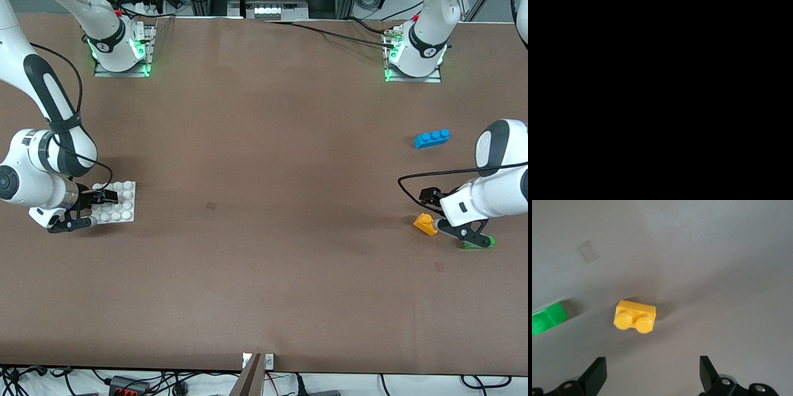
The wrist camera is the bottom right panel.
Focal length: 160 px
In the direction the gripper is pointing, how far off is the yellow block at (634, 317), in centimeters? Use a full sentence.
Along the tool axis, the yellow block at (634, 317) sits beyond the tool tip by 9.1 cm.
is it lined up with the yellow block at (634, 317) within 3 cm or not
Nope
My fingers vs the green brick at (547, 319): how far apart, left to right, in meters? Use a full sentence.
Relative to the jaws, the side-to-side position of the green brick at (547, 319) is 0.161 m to the left.
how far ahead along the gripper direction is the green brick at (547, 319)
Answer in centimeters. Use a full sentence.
In the gripper's forward direction, the gap from the tips to the green brick at (547, 319) measures 6.9 cm.
